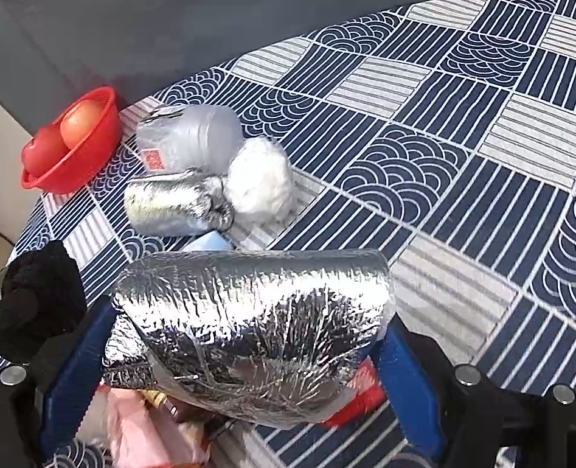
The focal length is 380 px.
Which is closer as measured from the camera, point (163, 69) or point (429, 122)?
point (429, 122)

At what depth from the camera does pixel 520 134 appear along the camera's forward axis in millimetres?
218

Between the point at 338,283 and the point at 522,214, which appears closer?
the point at 338,283

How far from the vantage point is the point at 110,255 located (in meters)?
0.33

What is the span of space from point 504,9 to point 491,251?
0.28m

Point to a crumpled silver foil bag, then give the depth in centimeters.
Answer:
(255, 325), 9.7 centimeters

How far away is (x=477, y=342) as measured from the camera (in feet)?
0.55

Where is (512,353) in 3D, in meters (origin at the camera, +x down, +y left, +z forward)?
(0.061, -0.114, 0.156)

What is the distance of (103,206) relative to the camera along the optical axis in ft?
1.25

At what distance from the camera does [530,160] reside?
0.674 ft

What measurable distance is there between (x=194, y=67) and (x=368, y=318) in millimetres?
434

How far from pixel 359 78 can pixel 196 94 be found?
21.4 cm

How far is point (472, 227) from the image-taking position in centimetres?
20.2

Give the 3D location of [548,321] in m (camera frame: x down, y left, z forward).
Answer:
(0.047, -0.136, 0.155)

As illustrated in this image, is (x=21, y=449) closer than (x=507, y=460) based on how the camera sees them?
Yes

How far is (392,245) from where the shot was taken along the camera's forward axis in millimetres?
220

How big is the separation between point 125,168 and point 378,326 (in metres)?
0.39

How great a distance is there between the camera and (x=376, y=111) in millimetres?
288
